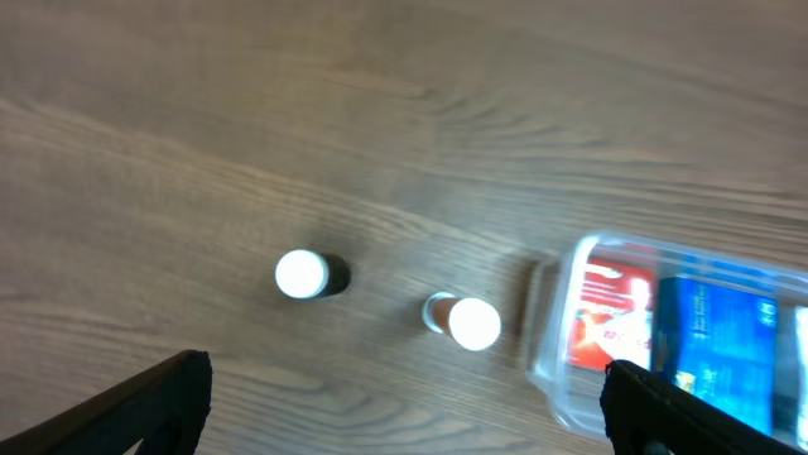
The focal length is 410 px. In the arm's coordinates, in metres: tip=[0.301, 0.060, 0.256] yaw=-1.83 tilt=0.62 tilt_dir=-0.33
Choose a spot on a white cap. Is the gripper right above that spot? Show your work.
White cap: at (301, 271)
Where the gripper would land: (389, 317)
Gap right in the picture ≈ -0.055 m
Gap up in the picture ≈ 0.032 m
Picture right, in the arm's axes = (cos(yaw), sin(yaw)) = (cos(-1.83), sin(-1.83)) = (-0.256, -0.967)
Picture up, in the arm's axes = (-sin(yaw), cos(yaw)) = (0.967, -0.256)
Move = gap right × picture right + gap up × picture up = -0.055 × (-0.256, -0.967) + 0.032 × (0.967, -0.256) = (0.045, 0.045) m
New position = tip + move = (0.301, 0.060) + (0.045, 0.045) = (0.346, 0.105) m
Distance to move = √(0.045² + 0.045²) = 0.064 m
Lined up (within 0.02 m)? 0.064 ≥ 0.02, so no
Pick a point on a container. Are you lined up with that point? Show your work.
Container: at (725, 272)
Where the gripper would land: (389, 317)
Gap right in the picture ≈ 0.274 m
Gap up in the picture ≈ 0.039 m
Picture right, in the arm's axes = (cos(yaw), sin(yaw)) = (cos(-1.83), sin(-1.83)) = (-0.256, -0.967)
Picture up, in the arm's axes = (-sin(yaw), cos(yaw)) = (0.967, -0.256)
Move = gap right × picture right + gap up × picture up = 0.274 × (-0.256, -0.967) + 0.039 × (0.967, -0.256) = (-0.032, -0.275) m
New position = tip + move = (0.301, 0.060) + (-0.032, -0.275) = (0.269, -0.215) m
Distance to move = √((-0.032)² + (-0.275)²) = 0.277 m
Lined up (within 0.02 m)? 0.277 ≥ 0.02, so no
